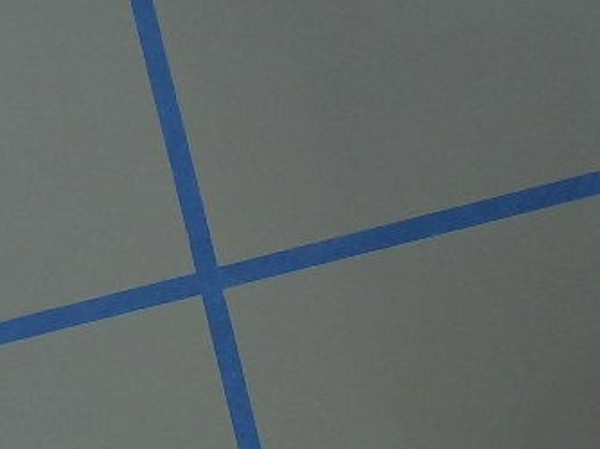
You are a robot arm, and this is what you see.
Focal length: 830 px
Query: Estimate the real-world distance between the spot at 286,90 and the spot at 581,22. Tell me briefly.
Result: Estimated: 13.3 cm.
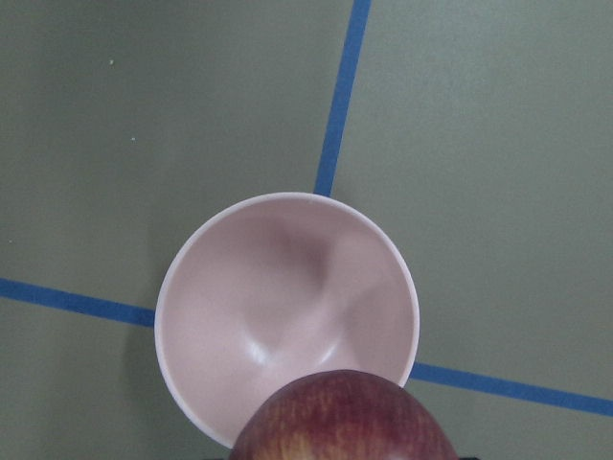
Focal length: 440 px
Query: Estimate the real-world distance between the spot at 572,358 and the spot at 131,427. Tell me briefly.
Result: Estimated: 26.6 cm.
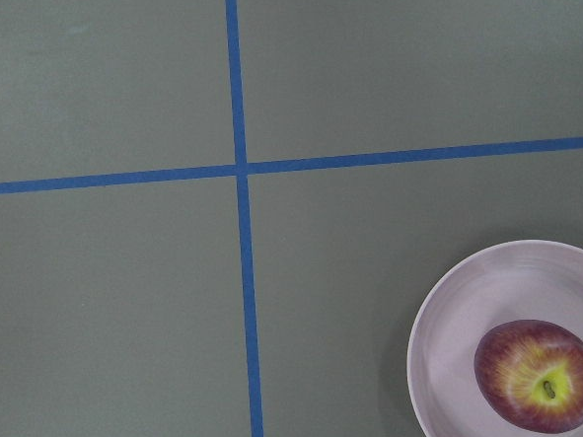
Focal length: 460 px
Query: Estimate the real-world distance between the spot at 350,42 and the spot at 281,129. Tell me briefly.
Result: Estimated: 10.0 cm.
